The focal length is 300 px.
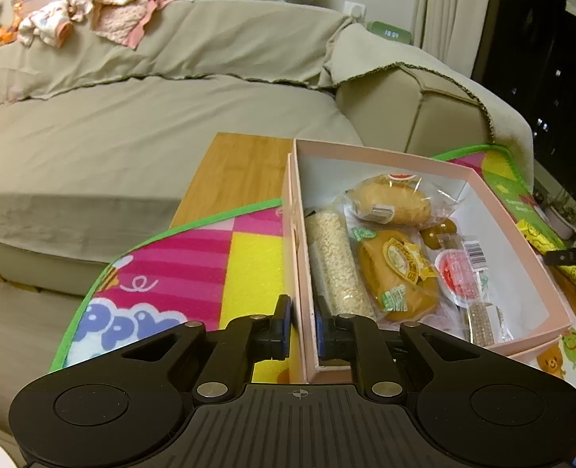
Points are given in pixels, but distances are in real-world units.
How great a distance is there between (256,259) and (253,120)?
439 millimetres

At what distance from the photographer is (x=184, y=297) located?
18.7 centimetres

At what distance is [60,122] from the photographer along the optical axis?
52.6 cm

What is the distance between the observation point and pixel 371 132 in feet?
1.74

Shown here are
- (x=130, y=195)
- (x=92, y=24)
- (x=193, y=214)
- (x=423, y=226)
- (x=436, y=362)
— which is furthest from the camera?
(x=92, y=24)

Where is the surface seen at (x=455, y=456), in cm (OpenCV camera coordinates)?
(2.9, 3.9, 3.4)

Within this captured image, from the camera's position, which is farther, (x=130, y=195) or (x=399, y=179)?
(x=130, y=195)

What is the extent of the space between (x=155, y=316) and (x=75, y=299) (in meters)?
0.66

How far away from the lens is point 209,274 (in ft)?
0.67

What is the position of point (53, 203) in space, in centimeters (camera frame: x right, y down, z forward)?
(-42.8, -5.5, 41.1)

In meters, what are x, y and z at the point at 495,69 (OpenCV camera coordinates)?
(0.579, -0.465, 0.583)

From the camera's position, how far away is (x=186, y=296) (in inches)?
7.41

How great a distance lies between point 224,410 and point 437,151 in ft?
1.49

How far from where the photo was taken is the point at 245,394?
0.188ft

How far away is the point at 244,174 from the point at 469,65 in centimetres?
70.6

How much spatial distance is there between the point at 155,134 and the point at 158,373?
53.7 centimetres

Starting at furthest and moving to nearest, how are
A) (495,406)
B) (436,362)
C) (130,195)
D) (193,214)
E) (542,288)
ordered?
(130,195)
(193,214)
(542,288)
(436,362)
(495,406)

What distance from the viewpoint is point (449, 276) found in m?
0.20

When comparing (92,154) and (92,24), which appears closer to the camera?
(92,154)

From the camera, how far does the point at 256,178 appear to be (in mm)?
320

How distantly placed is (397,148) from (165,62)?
778 millimetres

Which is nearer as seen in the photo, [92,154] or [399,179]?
[399,179]

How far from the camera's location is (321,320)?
110 millimetres
